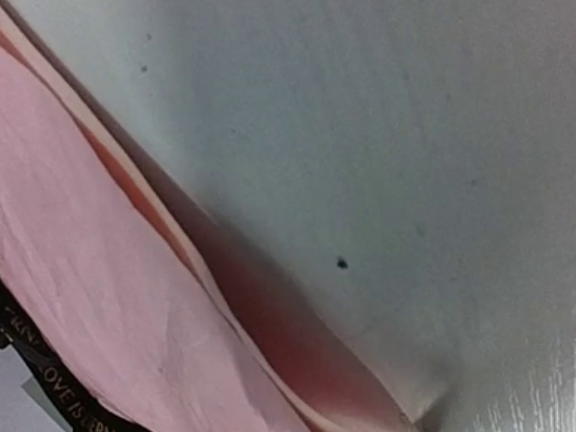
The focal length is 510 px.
From the lens, the spot at pixel (230, 204) is about 3.0 inches away.
By my estimate, the spot at pixel (140, 89) is 2.9 inches from the camera.
As the crow flies, the white table at (527, 147) to the spot at pixel (34, 241) is 6.2 inches.
